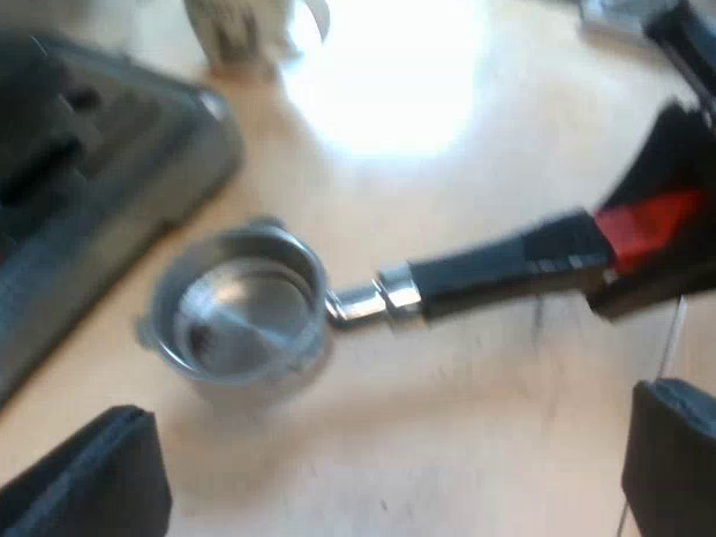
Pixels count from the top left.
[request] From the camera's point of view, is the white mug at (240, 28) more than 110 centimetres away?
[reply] no
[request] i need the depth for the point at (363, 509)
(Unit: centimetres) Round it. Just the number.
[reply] 31
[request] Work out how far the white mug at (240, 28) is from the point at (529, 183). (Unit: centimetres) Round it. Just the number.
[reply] 21
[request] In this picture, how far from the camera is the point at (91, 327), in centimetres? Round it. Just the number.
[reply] 36
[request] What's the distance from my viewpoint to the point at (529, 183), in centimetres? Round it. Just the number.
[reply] 45
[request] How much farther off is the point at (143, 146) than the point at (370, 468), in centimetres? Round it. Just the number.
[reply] 5
